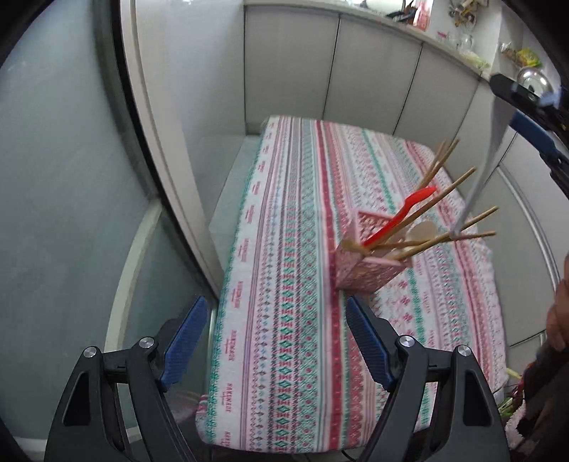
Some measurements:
<question>Estimate the camera's range to the point at x=411, y=220.</question>
<answer>approx. 22.3 cm</answer>
<question>Which has more distance from the camera: the point at x=260, y=96 or the point at x=448, y=334?</question>
<answer>the point at x=260, y=96</answer>
<question>Say the depth of the point at x=101, y=206.</question>
<answer>approx. 13.5 cm</answer>
<question>Between the point at x=118, y=181 and the point at x=196, y=63, what's closest to the camera?</question>
<answer>the point at x=118, y=181</answer>
<question>Give me the range from the camera to the point at x=199, y=121.</question>
<answer>approx. 52.3 cm</answer>
<question>How far is the point at x=118, y=181 located from the point at x=448, y=334?</question>
<answer>approx. 51.0 cm</answer>
